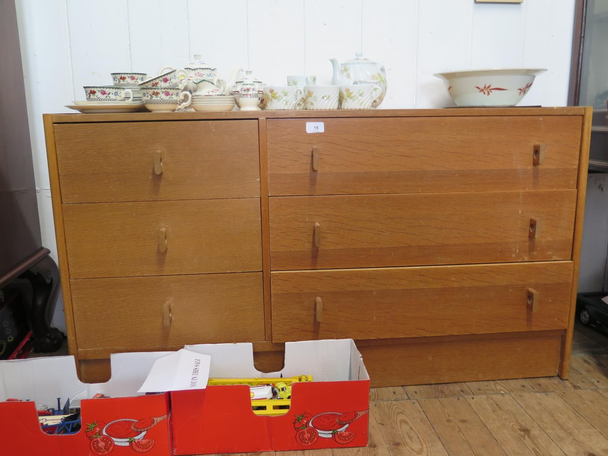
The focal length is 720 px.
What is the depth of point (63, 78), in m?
1.904
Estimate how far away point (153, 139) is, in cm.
158.5
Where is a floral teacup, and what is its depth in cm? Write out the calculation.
Position in the image: (108, 93)
Edges: (84, 92), (132, 95)
Apparent span = sqrt((132 - 84)**2 + (95 - 92)**2) = 48 px
Physical span ~ 10.9 cm
Distance = focal length * physical span / apparent span = 720 * 10.9 / 48 = 163.5 cm
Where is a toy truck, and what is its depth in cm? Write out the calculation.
Position in the image: (262, 393)
Edges: (206, 384), (310, 381)
Apparent span = sqrt((310 - 206)**2 + (384 - 381)**2) = 104 px
Physical span ~ 23.3 cm
Distance = focal length * physical span / apparent span = 720 * 23.3 / 104 = 161.3 cm
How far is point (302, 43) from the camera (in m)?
1.942
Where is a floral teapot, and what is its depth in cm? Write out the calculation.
Position in the image: (207, 75)
Edges: (186, 73), (233, 82)
Apparent span = sqrt((233 - 186)**2 + (82 - 73)**2) = 48 px
Physical span ~ 11.3 cm
Distance = focal length * physical span / apparent span = 720 * 11.3 / 48 = 169.5 cm
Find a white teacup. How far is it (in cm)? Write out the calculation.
Position in the image: (165, 98)
Edges: (142, 98), (191, 99)
Apparent span = sqrt((191 - 142)**2 + (99 - 98)**2) = 49 px
Physical span ~ 11.2 cm
Distance = focal length * physical span / apparent span = 720 * 11.2 / 49 = 164.6 cm
